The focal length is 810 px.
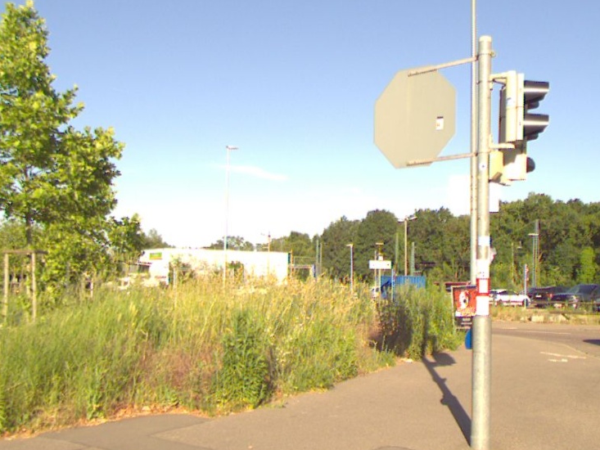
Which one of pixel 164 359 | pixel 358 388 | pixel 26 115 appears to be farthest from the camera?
pixel 26 115

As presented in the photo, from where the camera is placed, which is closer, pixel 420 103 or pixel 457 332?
pixel 420 103

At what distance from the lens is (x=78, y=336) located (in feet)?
26.4

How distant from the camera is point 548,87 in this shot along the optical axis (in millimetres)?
6822

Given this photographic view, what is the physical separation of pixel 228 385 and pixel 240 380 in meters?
0.23

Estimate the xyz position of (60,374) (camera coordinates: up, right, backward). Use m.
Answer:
(-1.39, -2.31, -7.70)

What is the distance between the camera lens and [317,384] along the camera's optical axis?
31.1 feet

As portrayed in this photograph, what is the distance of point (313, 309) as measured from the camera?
1172 cm

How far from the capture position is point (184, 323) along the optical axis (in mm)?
10087

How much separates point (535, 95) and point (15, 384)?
5289 mm

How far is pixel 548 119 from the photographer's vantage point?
6794 millimetres

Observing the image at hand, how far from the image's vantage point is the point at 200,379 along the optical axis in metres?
8.35

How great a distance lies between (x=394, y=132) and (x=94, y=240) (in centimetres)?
2038

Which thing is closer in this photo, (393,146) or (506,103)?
(506,103)

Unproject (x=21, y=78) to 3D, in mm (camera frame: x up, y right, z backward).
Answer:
(2554, -5058, -14690)

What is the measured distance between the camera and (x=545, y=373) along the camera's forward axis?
443 inches

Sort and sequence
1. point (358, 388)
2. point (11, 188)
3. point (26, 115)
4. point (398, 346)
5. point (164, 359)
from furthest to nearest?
1. point (11, 188)
2. point (26, 115)
3. point (398, 346)
4. point (358, 388)
5. point (164, 359)

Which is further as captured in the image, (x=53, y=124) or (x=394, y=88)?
(x=53, y=124)

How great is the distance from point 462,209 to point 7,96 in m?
9.52

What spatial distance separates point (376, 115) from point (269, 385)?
10.4 ft

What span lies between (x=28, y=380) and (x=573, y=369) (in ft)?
26.6

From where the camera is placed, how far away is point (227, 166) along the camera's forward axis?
41800 millimetres

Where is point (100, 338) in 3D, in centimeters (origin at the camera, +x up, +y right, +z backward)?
(-120, -220, -880)
